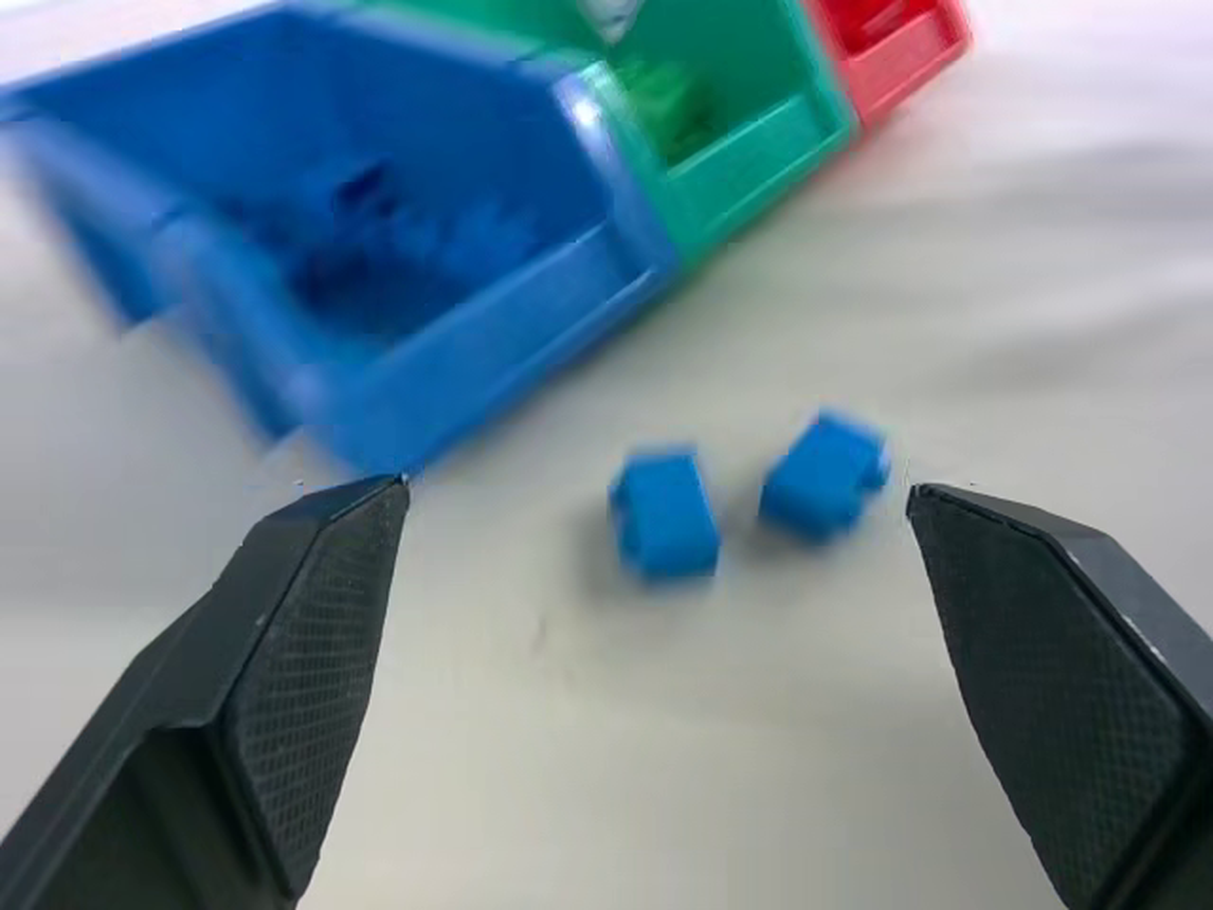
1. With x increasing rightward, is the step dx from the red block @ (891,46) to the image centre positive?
no
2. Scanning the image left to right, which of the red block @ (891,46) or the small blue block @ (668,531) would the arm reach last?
the red block
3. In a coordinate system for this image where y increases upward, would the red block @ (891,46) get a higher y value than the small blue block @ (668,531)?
yes
